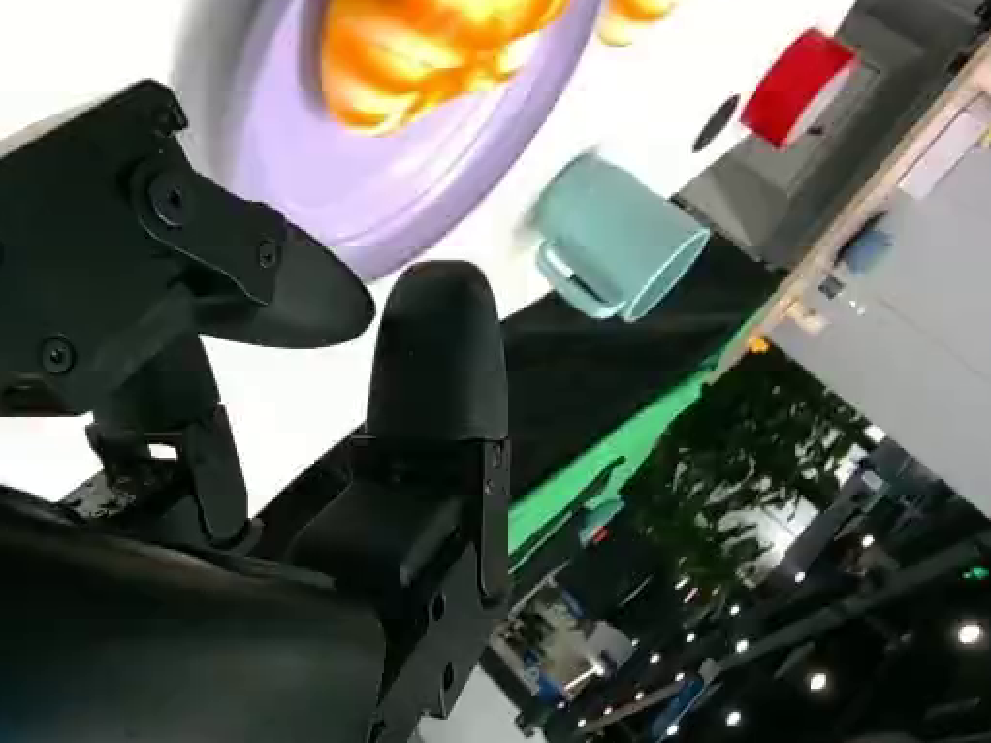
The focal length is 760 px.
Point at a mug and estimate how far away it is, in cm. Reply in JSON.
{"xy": [621, 243], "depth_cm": 47.5}
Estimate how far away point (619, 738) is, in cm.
522.3
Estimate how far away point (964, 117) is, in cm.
163.3
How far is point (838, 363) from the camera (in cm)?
235.2
